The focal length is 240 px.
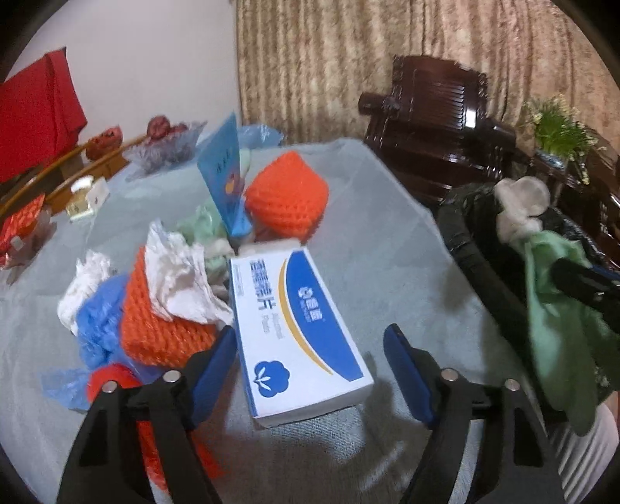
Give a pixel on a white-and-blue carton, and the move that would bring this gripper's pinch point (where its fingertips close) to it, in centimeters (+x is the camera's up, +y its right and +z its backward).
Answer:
(295,330), offset (0.2, -0.7, 1.6)

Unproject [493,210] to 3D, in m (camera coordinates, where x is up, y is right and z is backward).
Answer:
(0.081, 0.278, -0.274)

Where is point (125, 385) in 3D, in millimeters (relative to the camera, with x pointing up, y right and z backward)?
(-62, -94, -81)

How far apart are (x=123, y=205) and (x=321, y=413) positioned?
0.487 m

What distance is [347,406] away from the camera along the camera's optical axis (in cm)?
10.8

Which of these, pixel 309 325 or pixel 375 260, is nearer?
pixel 309 325

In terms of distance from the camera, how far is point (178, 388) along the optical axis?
62 millimetres

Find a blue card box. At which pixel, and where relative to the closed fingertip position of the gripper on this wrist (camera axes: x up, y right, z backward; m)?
(227, 182), offset (0.091, -0.057, -0.020)

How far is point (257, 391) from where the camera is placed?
0.091 m

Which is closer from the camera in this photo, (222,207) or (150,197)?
(222,207)

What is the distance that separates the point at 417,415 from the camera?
0.204 ft

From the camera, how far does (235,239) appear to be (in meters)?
0.195

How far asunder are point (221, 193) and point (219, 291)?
0.220ft

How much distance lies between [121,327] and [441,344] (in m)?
0.197

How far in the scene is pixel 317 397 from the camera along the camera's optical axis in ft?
0.296

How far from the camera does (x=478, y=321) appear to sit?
131 millimetres

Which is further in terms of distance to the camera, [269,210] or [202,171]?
[269,210]

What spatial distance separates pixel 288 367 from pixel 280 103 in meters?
2.369

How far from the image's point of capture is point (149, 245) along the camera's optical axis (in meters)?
0.137
